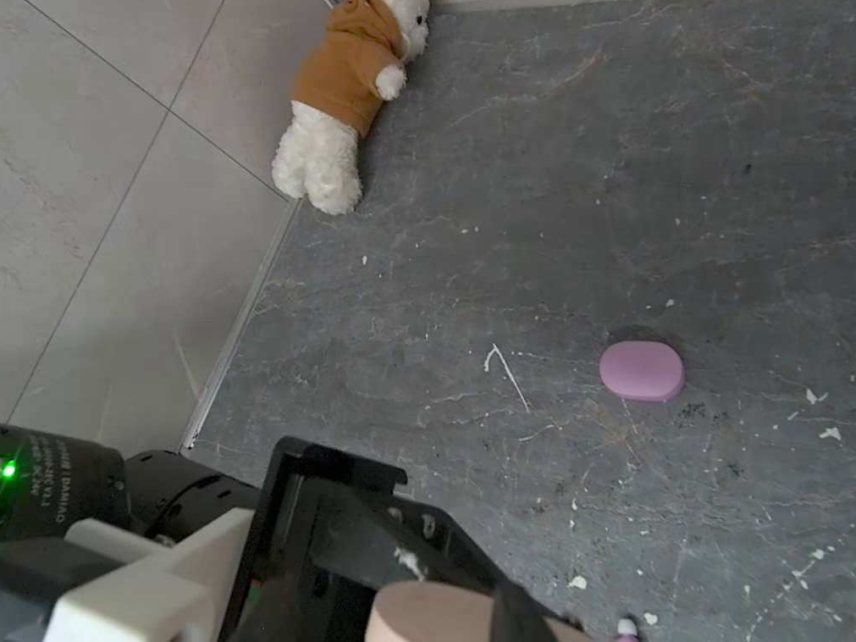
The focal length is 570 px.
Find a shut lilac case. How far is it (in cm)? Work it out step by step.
Location: (643, 373)
Opposite edges: (642, 338), (642, 401)
Apparent size = 401 - 338 = 63 px
Physical size ≈ 4.5 cm
Depth = focal length · physical size / apparent size = 570 · 4.5 / 63 = 40.7 cm
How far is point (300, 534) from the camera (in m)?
0.168
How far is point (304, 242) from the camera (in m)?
0.730
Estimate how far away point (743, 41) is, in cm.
50.4
